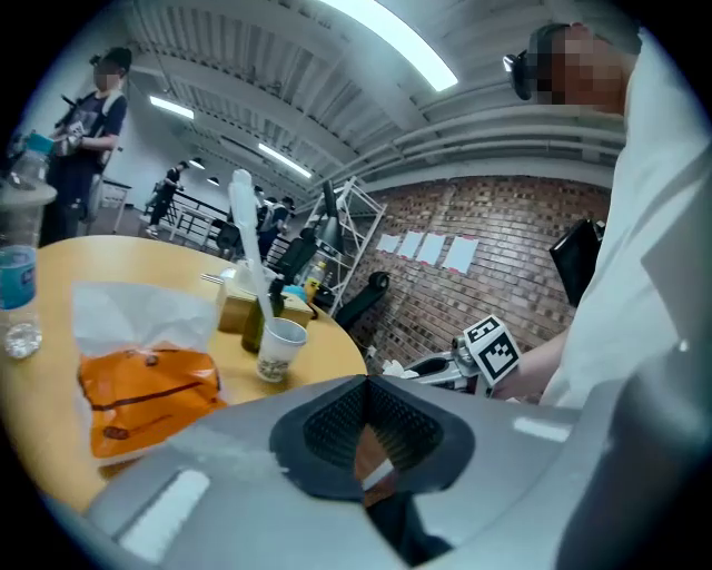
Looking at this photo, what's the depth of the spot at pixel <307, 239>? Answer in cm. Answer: about 183.0 cm
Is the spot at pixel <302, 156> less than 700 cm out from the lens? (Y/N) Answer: Y
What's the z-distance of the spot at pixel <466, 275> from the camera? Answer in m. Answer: about 1.157 m
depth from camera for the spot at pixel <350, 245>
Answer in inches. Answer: about 96.3 in
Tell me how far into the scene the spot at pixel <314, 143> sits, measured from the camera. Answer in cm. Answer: about 226.4 cm
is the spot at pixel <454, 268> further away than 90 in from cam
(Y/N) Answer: N
